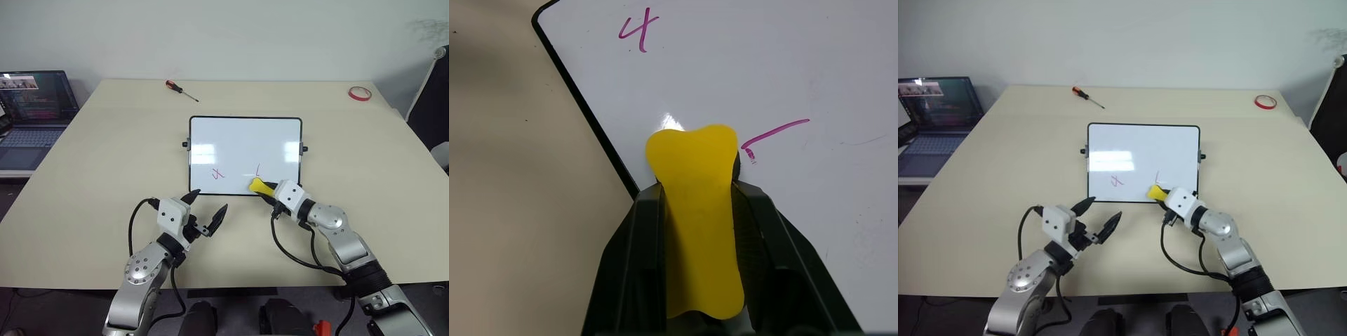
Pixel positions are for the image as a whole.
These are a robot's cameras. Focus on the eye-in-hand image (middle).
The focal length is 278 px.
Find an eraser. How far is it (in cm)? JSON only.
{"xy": [696, 223], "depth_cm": 9.1}
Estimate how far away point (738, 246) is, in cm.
8.4
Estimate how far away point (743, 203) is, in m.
0.08
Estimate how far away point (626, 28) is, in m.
0.17
